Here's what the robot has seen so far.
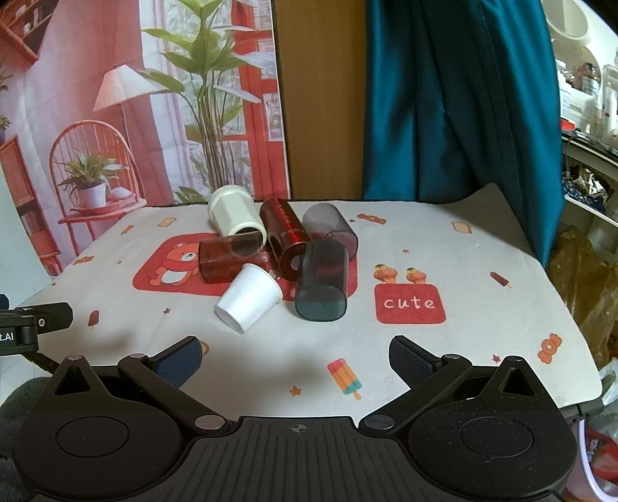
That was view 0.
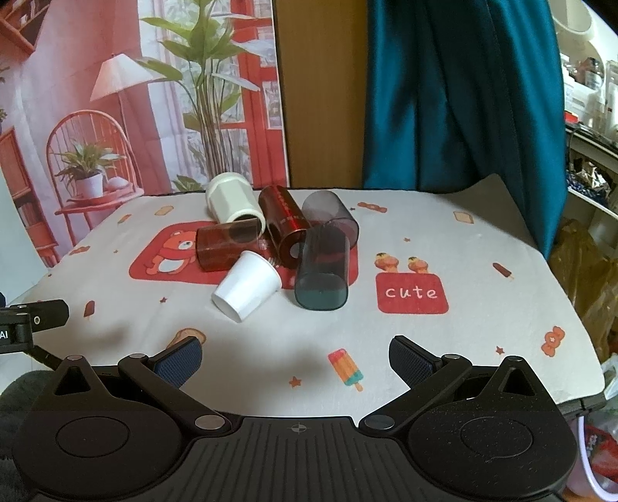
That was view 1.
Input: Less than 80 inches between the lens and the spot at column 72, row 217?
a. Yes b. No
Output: a
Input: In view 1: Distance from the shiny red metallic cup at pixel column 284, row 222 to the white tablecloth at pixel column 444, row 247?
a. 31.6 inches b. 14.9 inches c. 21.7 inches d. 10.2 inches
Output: d
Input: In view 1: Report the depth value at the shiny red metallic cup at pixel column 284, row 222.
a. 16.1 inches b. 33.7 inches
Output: a
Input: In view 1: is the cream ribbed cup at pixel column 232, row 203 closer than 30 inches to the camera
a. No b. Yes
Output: b
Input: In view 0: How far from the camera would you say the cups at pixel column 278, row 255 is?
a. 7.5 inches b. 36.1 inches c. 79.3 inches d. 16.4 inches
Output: d
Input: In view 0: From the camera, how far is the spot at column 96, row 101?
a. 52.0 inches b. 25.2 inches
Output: b
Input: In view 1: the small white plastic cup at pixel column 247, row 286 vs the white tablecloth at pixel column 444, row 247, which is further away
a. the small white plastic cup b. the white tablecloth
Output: b
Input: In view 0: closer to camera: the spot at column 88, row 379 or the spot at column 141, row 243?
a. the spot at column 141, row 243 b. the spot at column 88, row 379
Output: b
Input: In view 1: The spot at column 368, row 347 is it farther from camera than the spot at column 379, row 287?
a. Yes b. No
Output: b
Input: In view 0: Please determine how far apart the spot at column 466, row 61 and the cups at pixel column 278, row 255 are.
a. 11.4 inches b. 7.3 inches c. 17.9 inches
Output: c
